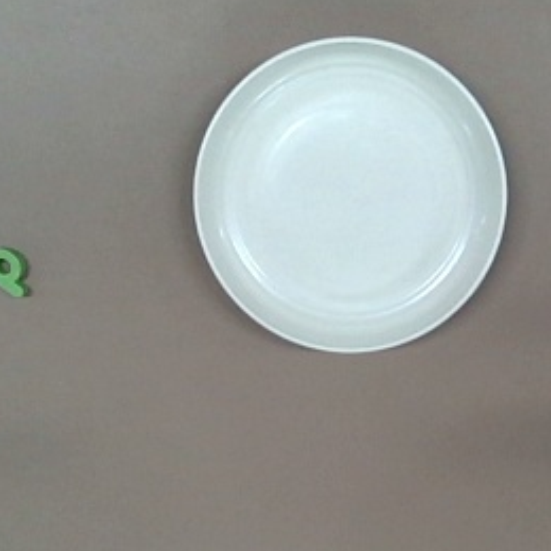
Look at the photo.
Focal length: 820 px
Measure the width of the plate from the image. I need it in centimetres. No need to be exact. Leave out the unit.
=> 20
